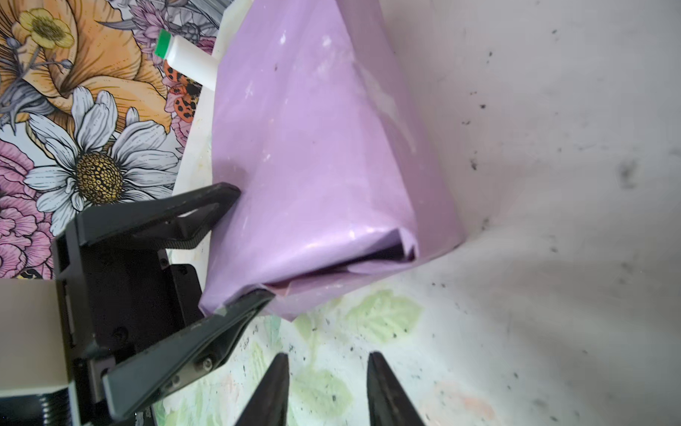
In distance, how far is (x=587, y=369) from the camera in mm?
95

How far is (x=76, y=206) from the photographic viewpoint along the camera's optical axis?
0.499 metres

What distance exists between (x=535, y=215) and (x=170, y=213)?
7.10 inches

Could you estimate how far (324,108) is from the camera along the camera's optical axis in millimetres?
93

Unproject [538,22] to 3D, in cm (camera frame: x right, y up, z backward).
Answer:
(9.7, 8.8, -13.4)

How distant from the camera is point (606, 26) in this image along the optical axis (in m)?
0.116

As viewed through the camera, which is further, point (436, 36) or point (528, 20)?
point (436, 36)

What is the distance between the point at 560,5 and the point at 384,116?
11.8 cm

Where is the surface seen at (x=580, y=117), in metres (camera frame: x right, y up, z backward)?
(0.102, 0.038, -0.114)

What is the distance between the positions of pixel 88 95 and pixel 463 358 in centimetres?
73.7

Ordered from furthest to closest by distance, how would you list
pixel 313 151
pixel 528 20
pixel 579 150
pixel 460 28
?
pixel 460 28, pixel 528 20, pixel 579 150, pixel 313 151

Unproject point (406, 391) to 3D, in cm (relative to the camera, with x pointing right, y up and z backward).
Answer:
(3.5, -9.0, -13.3)

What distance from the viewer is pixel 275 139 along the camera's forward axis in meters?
0.116

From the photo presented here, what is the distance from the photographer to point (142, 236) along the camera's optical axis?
14.3 centimetres

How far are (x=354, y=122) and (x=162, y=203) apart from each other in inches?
4.57

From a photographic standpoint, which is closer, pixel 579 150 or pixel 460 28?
pixel 579 150

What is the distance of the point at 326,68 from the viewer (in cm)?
9.8

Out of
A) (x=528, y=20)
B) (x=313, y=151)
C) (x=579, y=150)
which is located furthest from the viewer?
(x=528, y=20)

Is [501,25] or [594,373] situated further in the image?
[501,25]

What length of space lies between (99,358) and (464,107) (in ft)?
0.753

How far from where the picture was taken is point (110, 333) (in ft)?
0.381

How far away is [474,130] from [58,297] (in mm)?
235

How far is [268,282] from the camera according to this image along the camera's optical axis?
0.102 meters
